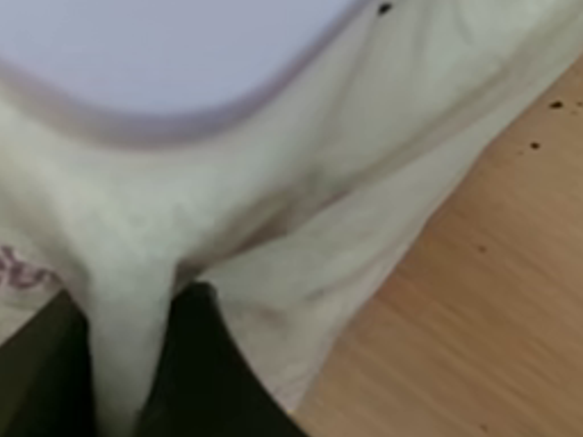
Looking through the camera, the spot at x=324, y=331 is about 17 cm away.
Depth-wise, of the spot at x=545, y=96 and the spot at x=12, y=392, the nearer is the spot at x=12, y=392.
Depth comparison of the spot at x=33, y=121 and the spot at x=349, y=335: the farther is the spot at x=349, y=335.
The distance between the camera and the spot at x=5, y=80 comes out to 9 cm.
The distance from the camera to the spot at x=575, y=278 is 19 cm.
